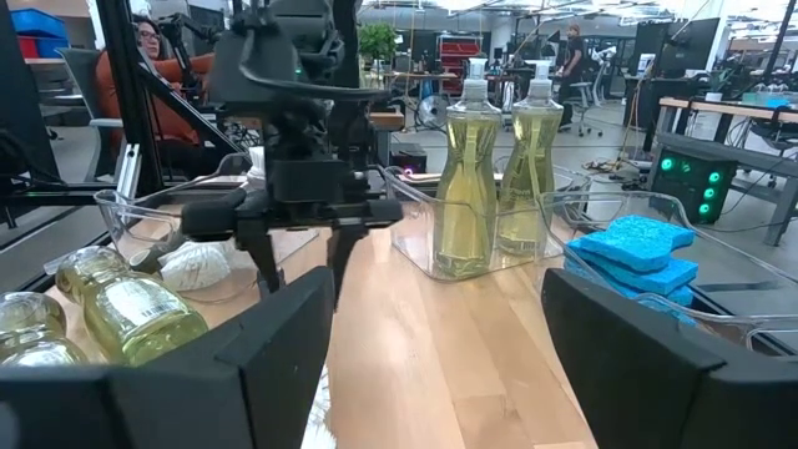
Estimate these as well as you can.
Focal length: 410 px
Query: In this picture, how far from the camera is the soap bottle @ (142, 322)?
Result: 29.1 centimetres
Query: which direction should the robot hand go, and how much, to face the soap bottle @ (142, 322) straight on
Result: 19.8 centimetres to the left, then 11.2 centimetres down
